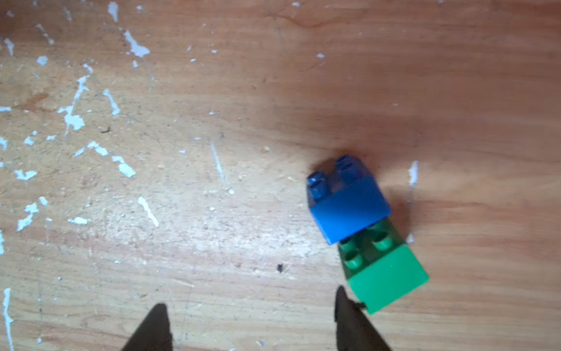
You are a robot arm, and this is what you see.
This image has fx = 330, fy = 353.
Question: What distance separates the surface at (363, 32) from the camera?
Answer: ~16.4 centimetres

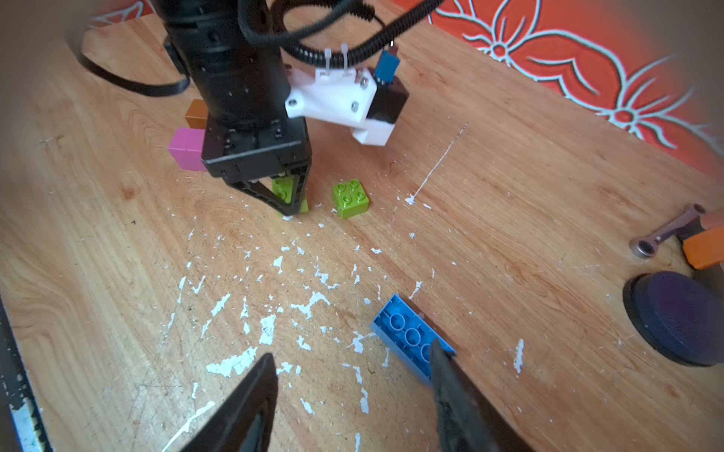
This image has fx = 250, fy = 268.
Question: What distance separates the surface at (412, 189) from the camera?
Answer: ~29.4 centimetres

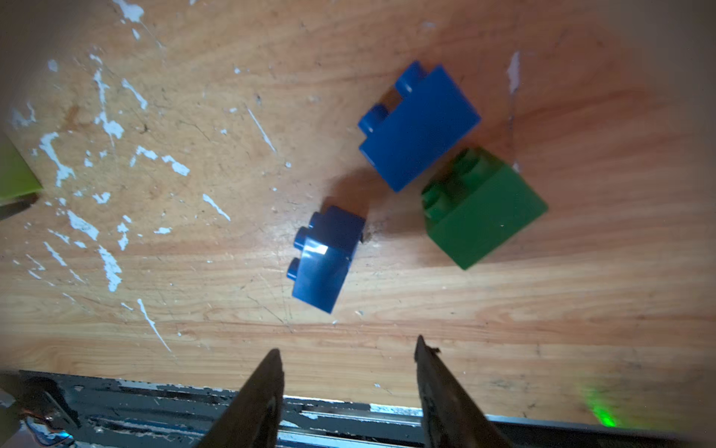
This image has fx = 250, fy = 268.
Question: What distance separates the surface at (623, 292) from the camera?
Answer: ~11.5 centimetres

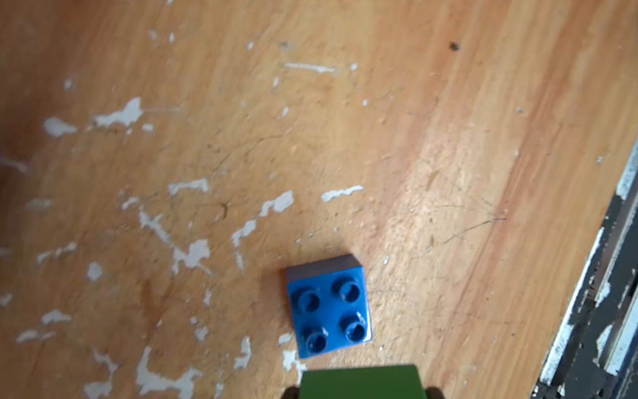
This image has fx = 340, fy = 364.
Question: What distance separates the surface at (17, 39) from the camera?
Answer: ~13.2 centimetres

